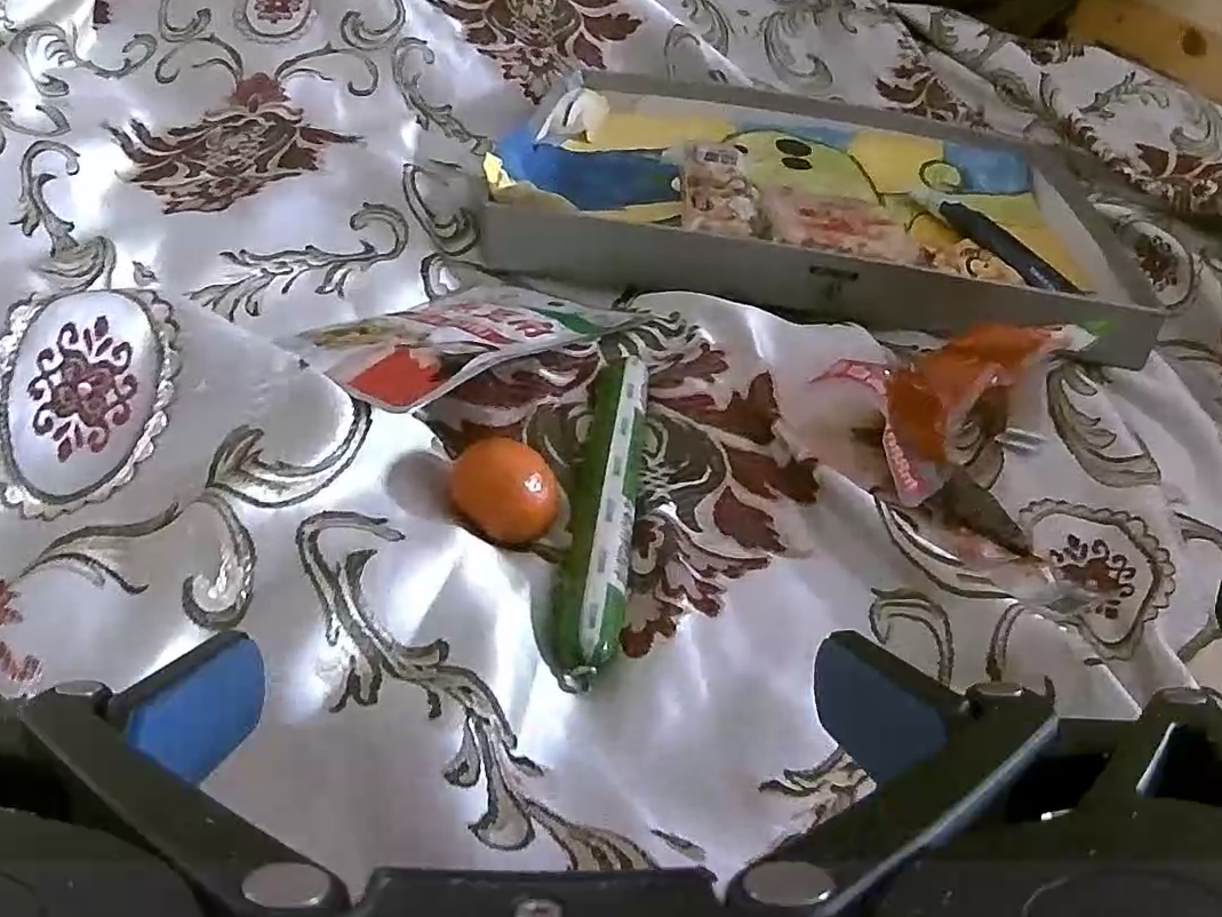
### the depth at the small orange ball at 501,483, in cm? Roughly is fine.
26 centimeters

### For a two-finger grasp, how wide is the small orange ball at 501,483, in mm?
36 millimeters

